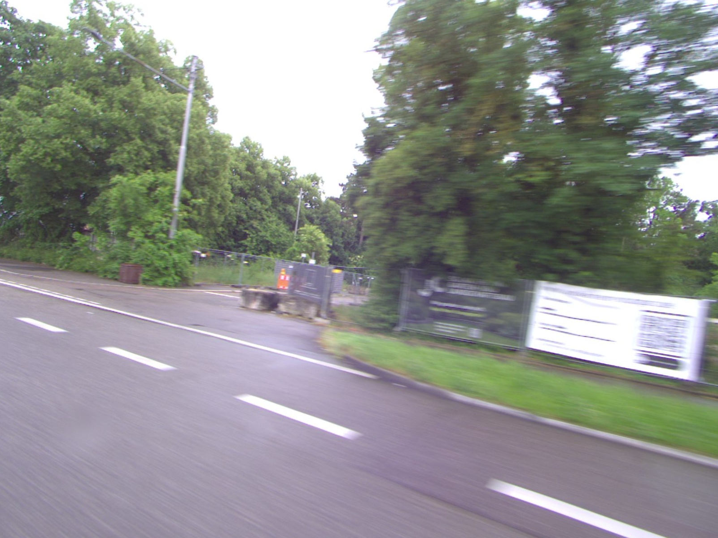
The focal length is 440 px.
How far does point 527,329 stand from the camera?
11757mm

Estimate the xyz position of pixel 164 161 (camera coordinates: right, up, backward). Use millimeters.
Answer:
(-10836, 5763, -24545)

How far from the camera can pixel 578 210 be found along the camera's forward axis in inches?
388

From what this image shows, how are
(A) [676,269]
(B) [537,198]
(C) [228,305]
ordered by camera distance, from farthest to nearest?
(C) [228,305] > (A) [676,269] > (B) [537,198]

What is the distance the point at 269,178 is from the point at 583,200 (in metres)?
46.1

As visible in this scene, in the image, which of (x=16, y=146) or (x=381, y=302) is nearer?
(x=381, y=302)

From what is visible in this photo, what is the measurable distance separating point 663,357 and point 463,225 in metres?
5.32

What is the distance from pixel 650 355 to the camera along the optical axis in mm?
10303

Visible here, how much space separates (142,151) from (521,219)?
64.7 feet

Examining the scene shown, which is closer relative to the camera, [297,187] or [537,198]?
[537,198]

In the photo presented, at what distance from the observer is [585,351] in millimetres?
10952

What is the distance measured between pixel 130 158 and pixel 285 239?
85.3 feet

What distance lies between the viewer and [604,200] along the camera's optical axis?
10194mm

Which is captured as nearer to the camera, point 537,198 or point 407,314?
point 537,198

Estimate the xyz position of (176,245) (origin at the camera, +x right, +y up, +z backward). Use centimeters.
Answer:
(-884, 107, -2124)

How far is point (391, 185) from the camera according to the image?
36.0ft

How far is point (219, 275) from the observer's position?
86.7ft

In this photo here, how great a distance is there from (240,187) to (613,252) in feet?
139

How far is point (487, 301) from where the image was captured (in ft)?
39.9

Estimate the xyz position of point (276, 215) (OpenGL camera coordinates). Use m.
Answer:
(-9.98, 6.20, -53.57)

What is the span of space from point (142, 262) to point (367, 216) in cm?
1272

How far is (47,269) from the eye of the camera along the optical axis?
71.7 ft

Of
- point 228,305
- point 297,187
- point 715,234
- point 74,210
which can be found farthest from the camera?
point 715,234
